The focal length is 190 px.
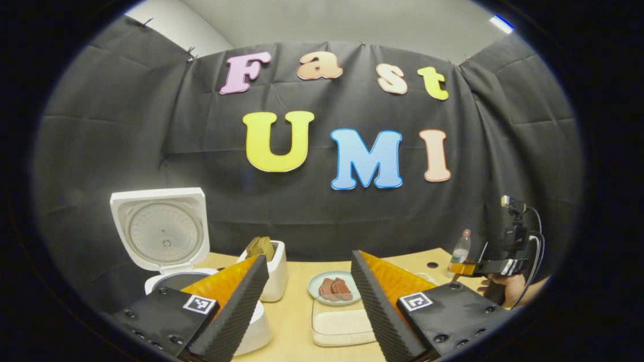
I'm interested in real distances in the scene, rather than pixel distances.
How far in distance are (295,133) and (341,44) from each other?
72.4 centimetres

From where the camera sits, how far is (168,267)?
12.50 inches

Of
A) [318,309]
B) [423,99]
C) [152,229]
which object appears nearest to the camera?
[152,229]

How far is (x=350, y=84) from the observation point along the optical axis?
2.675ft

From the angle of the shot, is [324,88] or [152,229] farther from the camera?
[324,88]

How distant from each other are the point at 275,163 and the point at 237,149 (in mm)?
210

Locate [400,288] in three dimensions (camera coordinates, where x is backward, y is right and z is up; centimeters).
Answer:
(-8.5, 4.8, -7.2)

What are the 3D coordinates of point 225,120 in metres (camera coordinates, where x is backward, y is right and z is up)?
(-0.814, -0.492, 0.354)

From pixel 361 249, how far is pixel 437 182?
1.851 ft

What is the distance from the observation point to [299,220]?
2.867ft

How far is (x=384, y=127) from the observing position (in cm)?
83.3

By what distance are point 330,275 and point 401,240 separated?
0.471 metres

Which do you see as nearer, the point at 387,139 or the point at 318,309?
the point at 318,309

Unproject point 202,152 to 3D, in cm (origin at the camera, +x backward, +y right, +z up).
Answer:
(-80.7, -62.3, 16.6)

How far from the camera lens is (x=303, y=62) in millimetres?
821

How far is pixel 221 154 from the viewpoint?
32.23 inches

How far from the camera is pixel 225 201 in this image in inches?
33.00

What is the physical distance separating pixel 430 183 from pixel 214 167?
1.113 metres

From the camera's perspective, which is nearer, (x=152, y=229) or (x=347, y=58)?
(x=152, y=229)

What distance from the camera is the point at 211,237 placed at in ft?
2.778

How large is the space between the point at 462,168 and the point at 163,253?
134.7cm

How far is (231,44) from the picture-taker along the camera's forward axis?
179.3 centimetres

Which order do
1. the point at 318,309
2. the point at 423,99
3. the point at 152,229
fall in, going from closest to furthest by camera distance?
the point at 152,229 → the point at 318,309 → the point at 423,99
